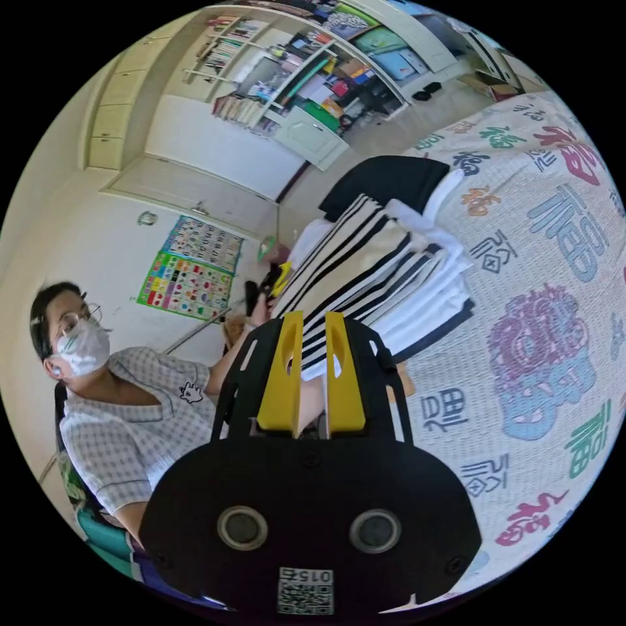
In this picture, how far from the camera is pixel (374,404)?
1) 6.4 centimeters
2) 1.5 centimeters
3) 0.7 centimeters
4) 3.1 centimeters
1

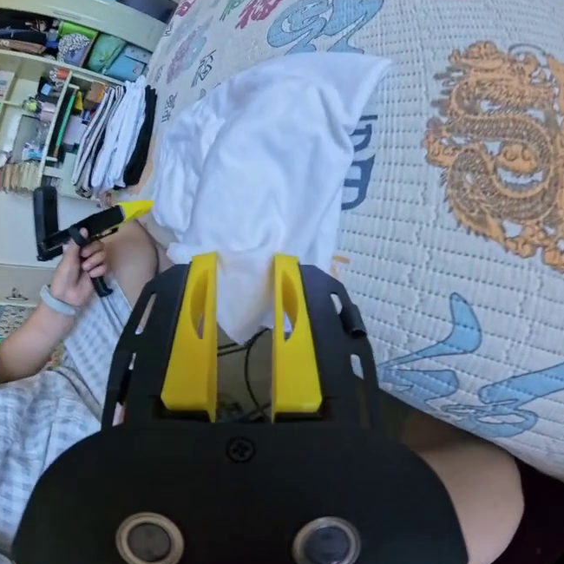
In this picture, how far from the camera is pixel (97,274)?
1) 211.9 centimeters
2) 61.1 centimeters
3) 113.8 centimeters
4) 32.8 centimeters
4

